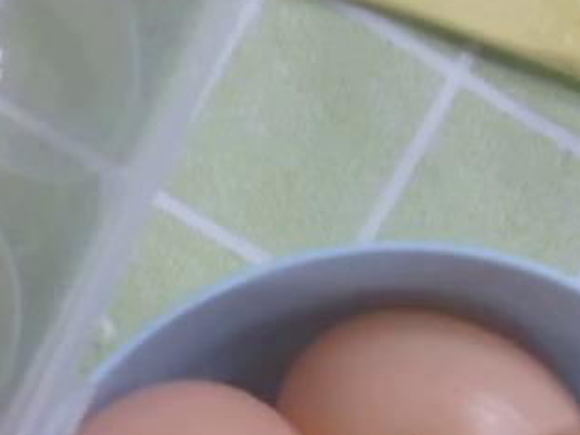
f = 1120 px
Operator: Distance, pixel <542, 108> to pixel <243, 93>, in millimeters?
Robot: 58 millimeters
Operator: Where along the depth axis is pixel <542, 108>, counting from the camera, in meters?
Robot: 0.224 meters
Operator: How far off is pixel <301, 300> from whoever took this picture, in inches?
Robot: 6.9 inches
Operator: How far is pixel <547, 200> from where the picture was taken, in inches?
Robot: 8.8 inches
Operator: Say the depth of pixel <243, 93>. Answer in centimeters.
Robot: 21.8 centimeters
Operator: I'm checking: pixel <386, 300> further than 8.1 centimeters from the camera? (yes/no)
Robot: yes
